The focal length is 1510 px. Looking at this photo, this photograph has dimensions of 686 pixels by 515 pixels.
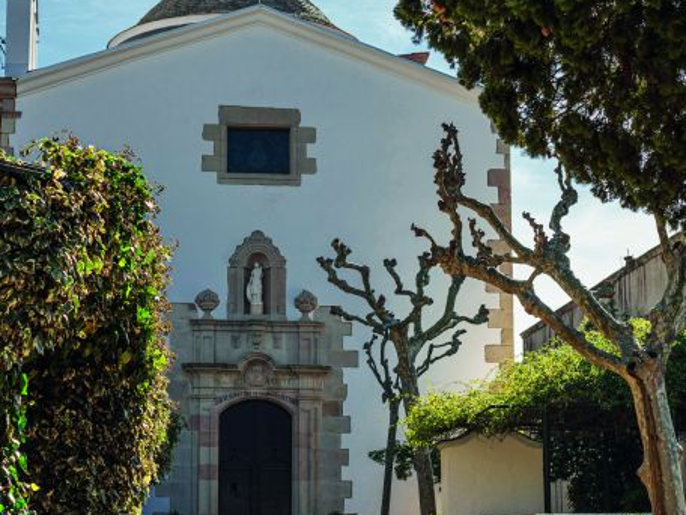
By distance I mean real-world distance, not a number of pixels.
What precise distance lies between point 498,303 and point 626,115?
672 inches

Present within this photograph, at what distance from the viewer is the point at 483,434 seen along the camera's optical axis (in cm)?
1895

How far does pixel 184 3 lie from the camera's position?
32.2 meters

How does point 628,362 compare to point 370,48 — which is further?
point 370,48

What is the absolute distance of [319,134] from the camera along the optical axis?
27.3 metres

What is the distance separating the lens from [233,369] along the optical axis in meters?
26.1

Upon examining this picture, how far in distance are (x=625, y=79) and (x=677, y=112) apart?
1.31ft

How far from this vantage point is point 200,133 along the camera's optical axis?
88.2 feet

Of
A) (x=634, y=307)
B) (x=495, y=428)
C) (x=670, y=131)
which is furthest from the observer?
(x=634, y=307)

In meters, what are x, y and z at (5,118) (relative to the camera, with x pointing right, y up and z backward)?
(-5.98, 2.46, -26.56)

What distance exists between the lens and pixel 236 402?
86.2ft

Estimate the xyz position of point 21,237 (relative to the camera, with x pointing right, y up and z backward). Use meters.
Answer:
(-1.90, 0.12, -8.88)

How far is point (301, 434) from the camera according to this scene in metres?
26.1

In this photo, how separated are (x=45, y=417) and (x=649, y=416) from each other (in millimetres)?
6367

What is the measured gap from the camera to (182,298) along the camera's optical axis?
1035 inches

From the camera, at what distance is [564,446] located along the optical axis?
65.3 feet

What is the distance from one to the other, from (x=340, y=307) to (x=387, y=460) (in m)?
2.91

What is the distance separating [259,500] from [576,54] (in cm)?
1784

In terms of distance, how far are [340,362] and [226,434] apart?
7.75 feet

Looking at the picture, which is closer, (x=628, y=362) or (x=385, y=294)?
(x=628, y=362)

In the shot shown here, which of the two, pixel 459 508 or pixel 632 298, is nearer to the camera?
pixel 459 508

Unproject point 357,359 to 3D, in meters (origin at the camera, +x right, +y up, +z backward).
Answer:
(0.25, -1.78, -26.48)

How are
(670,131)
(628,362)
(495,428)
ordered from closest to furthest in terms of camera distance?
(670,131) → (628,362) → (495,428)
